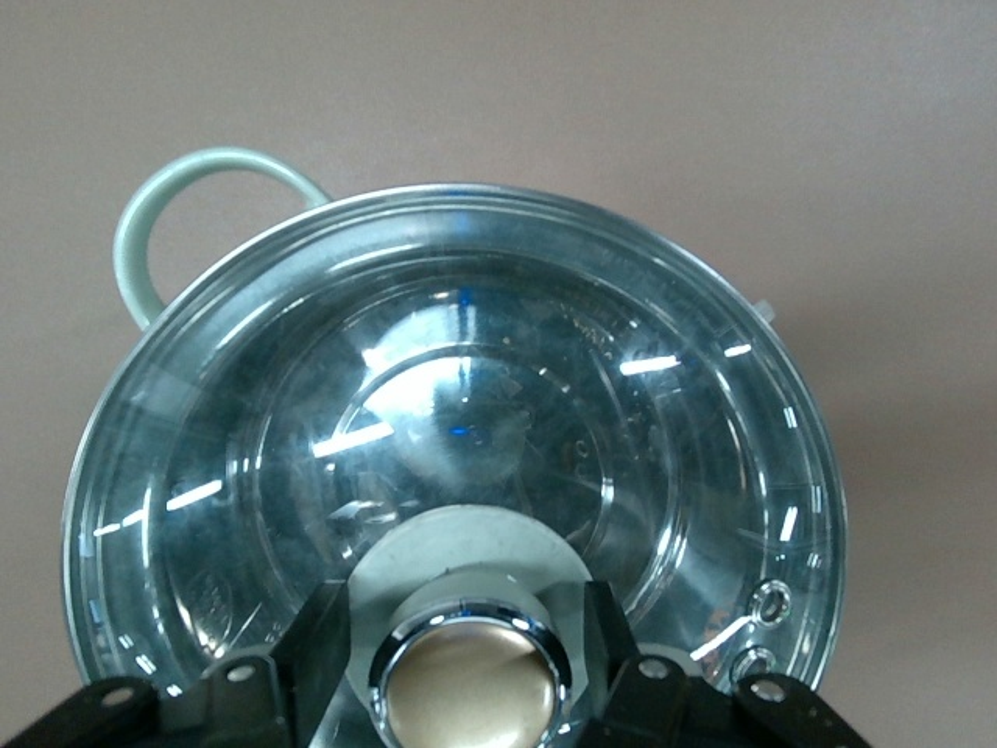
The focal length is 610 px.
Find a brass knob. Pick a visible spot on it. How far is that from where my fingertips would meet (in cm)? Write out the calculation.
Where the fingertips would meet: at (465, 609), depth ~ 16.4 cm
Brass knob: at (469, 688), depth ~ 12.9 cm
Ahead = object depth - fingertip depth = 12.9 - 16.4 = -3.5 cm
Right of the fingertips ~ 0.3 cm
Down from the fingertips ~ 0.4 cm
Straight-line distance = sqrt(ahead**2 + right**2 + down**2) = sqrt((-3.5)**2 + 0.3**2 + 0.4**2) = 3.5 cm
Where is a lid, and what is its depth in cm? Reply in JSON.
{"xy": [514, 390], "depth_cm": 21.1}
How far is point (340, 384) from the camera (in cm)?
20.4
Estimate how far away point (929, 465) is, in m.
0.336
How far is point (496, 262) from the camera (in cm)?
18.2
